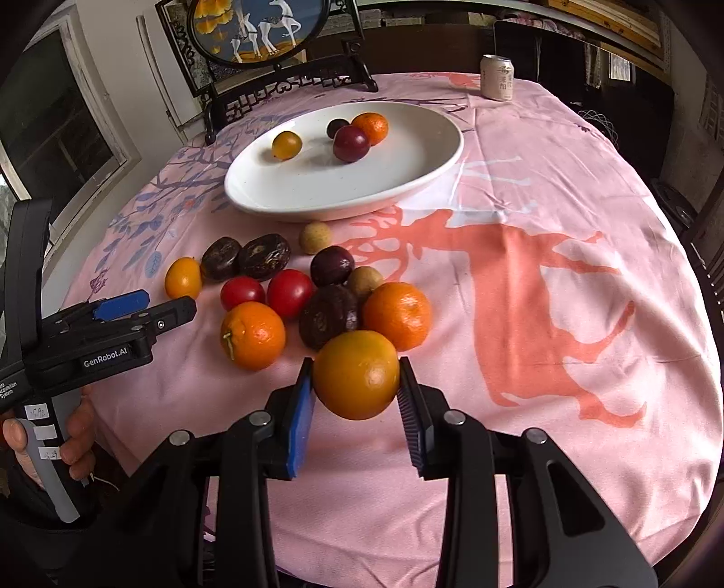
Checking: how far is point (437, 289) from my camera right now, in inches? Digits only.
6.9
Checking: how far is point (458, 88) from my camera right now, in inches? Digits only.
16.9
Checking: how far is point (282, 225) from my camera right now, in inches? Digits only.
9.6
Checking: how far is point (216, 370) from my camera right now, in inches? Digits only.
6.6
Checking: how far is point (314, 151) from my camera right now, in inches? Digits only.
12.0
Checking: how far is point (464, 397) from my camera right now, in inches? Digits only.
5.3
